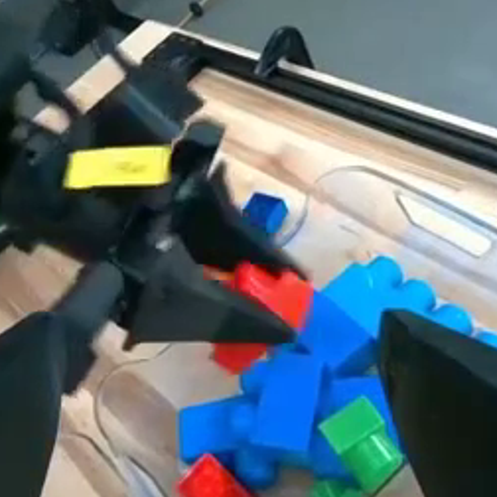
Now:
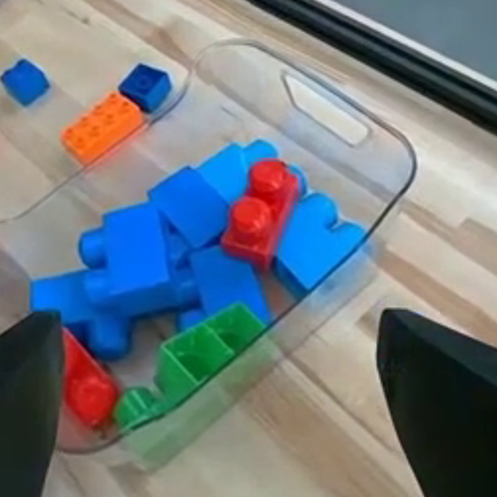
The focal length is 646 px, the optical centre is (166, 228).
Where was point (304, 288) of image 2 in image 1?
hidden
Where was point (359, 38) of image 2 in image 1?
[469, 144]
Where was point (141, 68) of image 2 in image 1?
[257, 196]
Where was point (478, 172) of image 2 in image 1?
out of view
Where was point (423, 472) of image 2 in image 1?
on the gripper
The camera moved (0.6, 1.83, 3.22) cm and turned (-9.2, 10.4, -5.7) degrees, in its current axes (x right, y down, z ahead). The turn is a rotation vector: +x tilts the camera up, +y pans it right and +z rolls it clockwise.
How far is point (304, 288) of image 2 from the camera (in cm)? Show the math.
Match in image 1: hidden, so can't triangulate
Estimated depth ≈ 40.3 cm
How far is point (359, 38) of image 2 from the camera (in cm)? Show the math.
Match in image 1: (469, 144)
Lens distortion: small
With the camera's turn undone = (469, 144) rotated by (9.2, -10.4, 5.7) degrees = (354, 69)
Disparity in y = 69 - 38 = 31 px
Pixels from centre = 69 - 228 = -159 px
Depth = (focal length · move down - pixels from centre · move ahead) / disparity = (646 · 1.83 - (-159) · 3.22) / 31 = (1182.18 - (-511.98)) / 31 = 1694.16 / 31 = 54.7 cm
